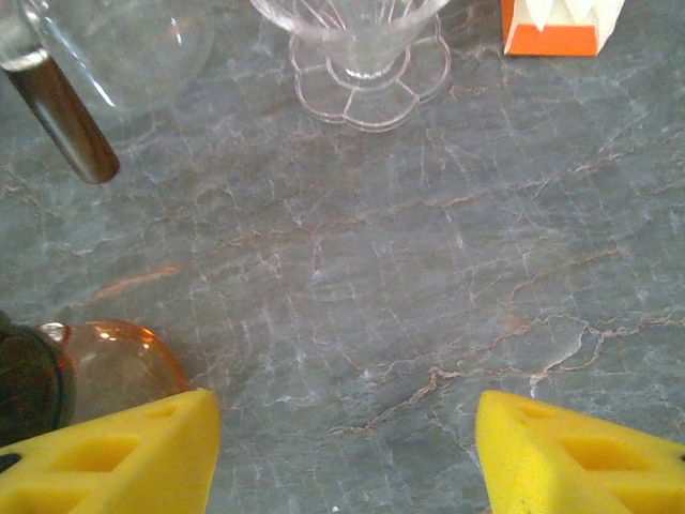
Question: can u tell if the brown wooden handle at [64, 123] is left or right of gripper
Answer: Horizontally, the brown wooden handle at [64, 123] is offset from the gripper to the left.

Question: Relative to the claw's center line in the wrist camera, how far up or down is the brown wooden handle at [64, 123]?
Answer: Relative to where the jaws point in the wrist view, the brown wooden handle at [64, 123] is 4.2 cm up.

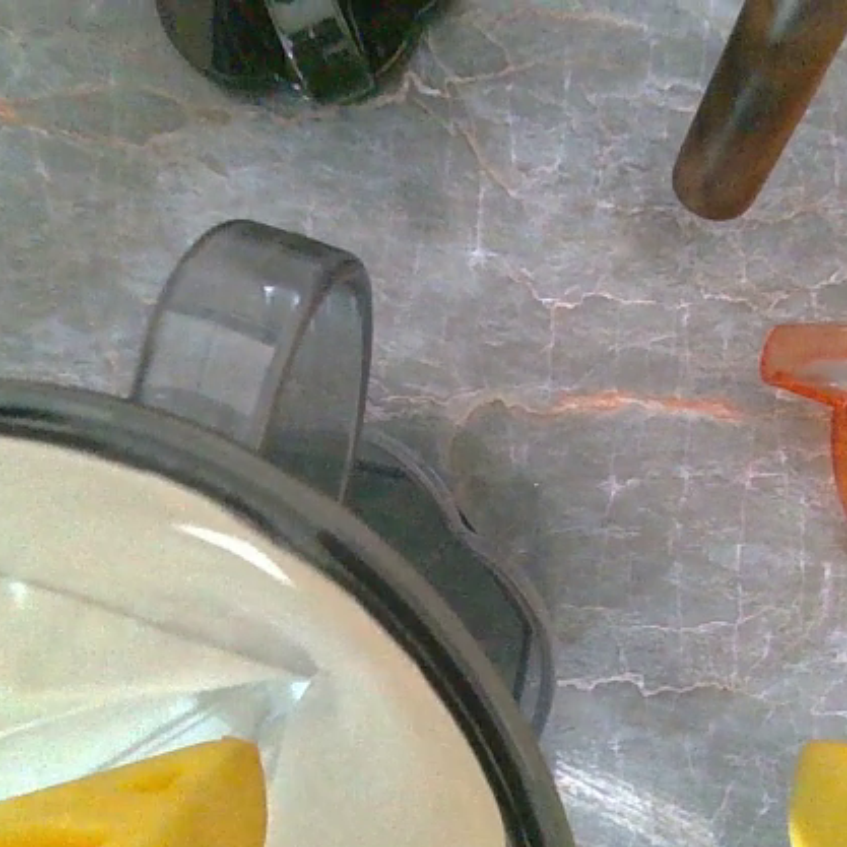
Question: can u tell if the brown stick is left or right of gripper
Answer: Horizontally, the brown stick is offset from the gripper to the right.

Question: Relative to the claw's center line in the wrist camera, how far up or down is the brown stick?
Answer: Relative to where the jaws point in the wrist view, the brown stick is 7.1 cm up.

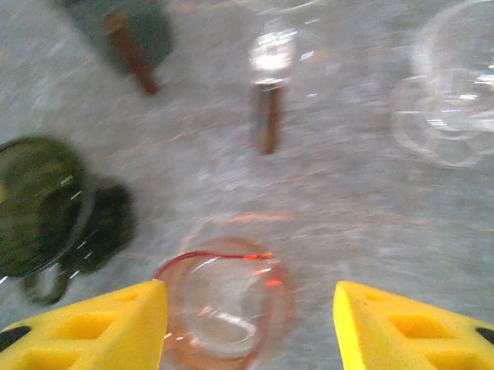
Question: can u tell if the green dripper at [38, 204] is left or right of gripper
Answer: Horizontally, the green dripper is offset from the gripper to the left.

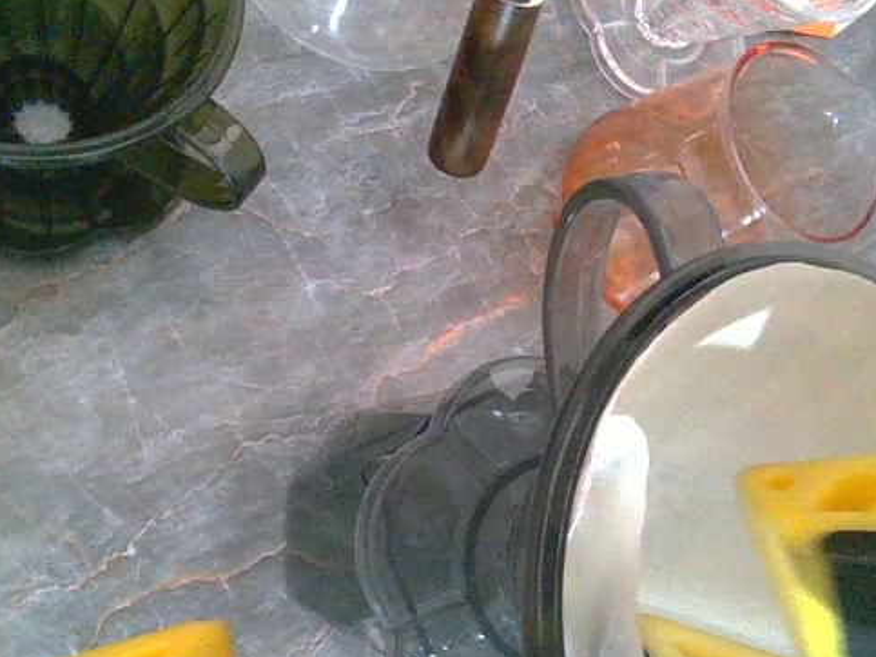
Question: can u tell if the dark dripper at [37, 80] is left or right of gripper
Answer: Horizontally, the dark dripper at [37, 80] is offset from the gripper to the left.

